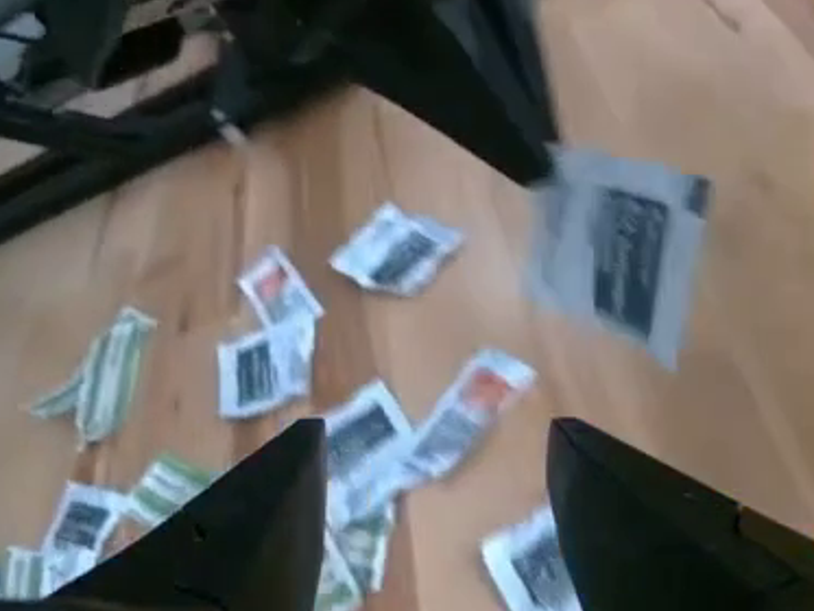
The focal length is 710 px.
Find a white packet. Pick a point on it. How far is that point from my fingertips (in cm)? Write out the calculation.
Where the fingertips would meet: at (451, 444), depth ≈ 10.9 cm
White packet: at (398, 247), depth ≈ 37.2 cm
Forward = object depth - fingertip depth = 37.2 - 10.9 = 26.3 cm
Right of the fingertips ≈ -0.2 cm
Down from the fingertips ≈ -5.9 cm
Total distance = sqrt(forward^2 + right^2 + down^2) = sqrt(26.3^2 + (-0.2)^2 + (-5.9)^2) = 27.0 cm
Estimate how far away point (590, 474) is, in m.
0.088
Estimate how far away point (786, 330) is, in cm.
25.8
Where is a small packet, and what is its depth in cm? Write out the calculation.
Position in the image: (276, 291)
Edge pixels: (255, 309), (300, 278)
Span in pixels = sqrt((300 - 255)^2 + (309 - 278)^2) = 55 px
Real span ≈ 3.1 cm
Depth = focal length * real span / span in pixels = 710 * 3.1 / 55 = 40.0 cm
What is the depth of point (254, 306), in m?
0.397
